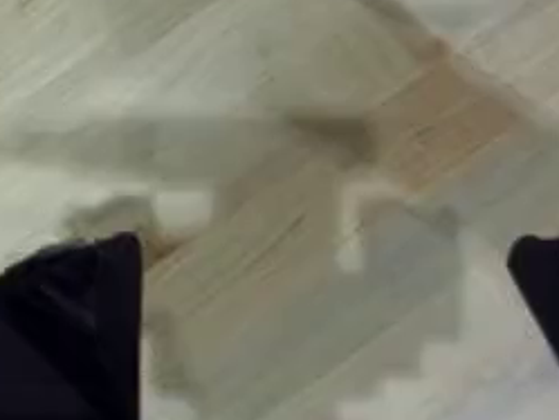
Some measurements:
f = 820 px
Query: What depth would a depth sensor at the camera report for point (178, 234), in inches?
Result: about 15.9 inches
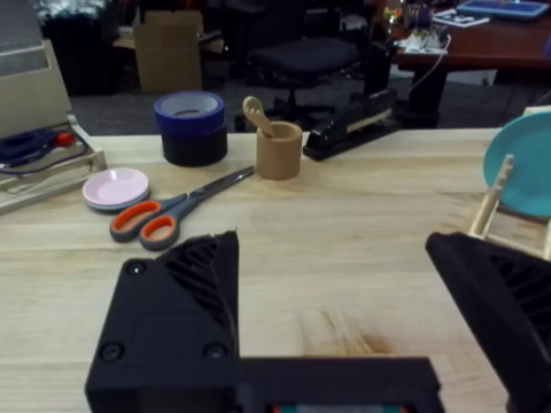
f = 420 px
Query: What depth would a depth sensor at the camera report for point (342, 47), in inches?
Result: about 87.6 inches
